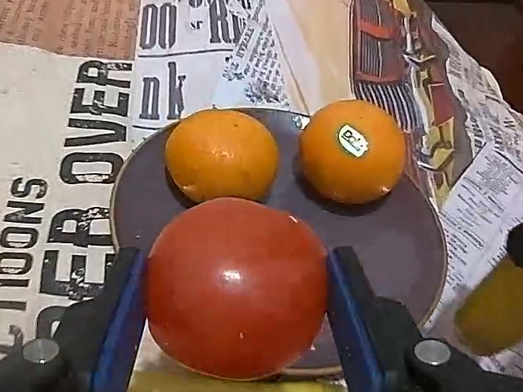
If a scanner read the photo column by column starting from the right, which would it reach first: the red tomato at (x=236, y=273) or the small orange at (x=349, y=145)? the small orange
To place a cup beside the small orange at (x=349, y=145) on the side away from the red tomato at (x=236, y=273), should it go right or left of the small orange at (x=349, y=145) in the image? right
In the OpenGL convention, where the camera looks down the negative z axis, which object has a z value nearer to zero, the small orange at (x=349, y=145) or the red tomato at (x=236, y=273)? the red tomato
